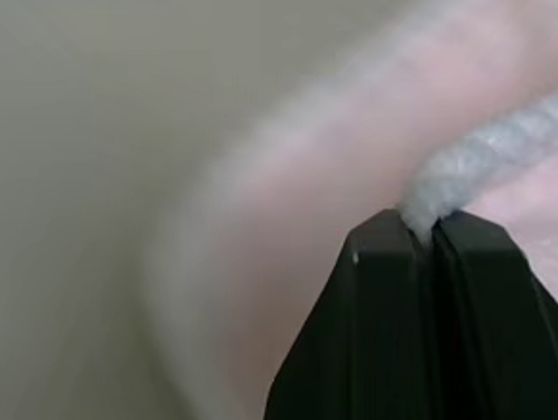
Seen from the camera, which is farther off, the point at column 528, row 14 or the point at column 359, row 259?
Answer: The point at column 528, row 14
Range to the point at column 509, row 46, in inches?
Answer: Approximately 8.4 inches
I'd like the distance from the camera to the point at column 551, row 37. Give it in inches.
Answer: Approximately 8.4 inches
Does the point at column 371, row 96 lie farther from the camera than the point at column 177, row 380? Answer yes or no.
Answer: Yes
